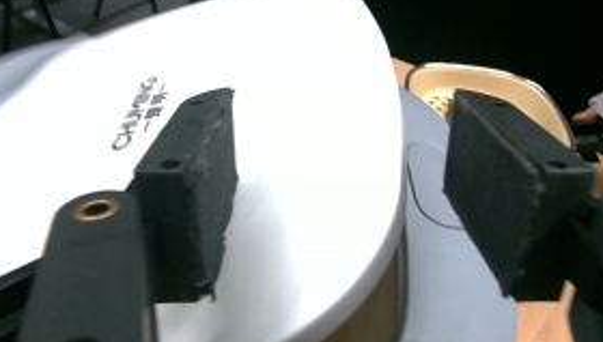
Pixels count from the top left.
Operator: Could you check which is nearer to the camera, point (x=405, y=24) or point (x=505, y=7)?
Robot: point (x=505, y=7)
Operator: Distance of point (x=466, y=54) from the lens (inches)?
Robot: 42.4 inches
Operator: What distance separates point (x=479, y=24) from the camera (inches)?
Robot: 40.0 inches
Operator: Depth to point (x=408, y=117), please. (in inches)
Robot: 7.7 inches
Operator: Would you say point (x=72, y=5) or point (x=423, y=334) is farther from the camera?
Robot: point (x=72, y=5)
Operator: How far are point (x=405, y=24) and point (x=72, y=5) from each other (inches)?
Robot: 62.3 inches
